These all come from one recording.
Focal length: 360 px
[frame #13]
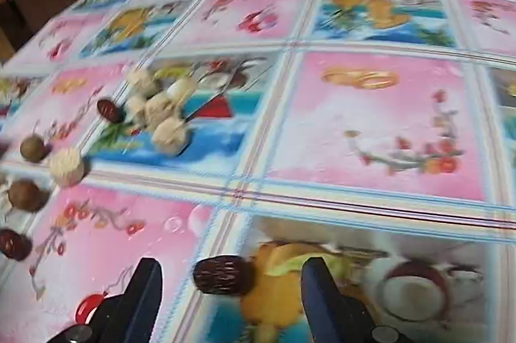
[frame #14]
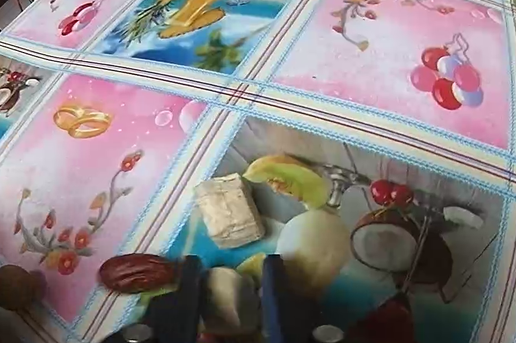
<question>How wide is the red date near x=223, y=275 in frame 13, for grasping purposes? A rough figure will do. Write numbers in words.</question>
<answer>two centimetres</answer>
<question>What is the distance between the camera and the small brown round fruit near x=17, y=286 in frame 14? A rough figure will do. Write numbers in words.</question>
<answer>fourteen centimetres</answer>
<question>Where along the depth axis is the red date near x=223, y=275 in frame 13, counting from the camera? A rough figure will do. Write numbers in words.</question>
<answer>sixteen centimetres</answer>
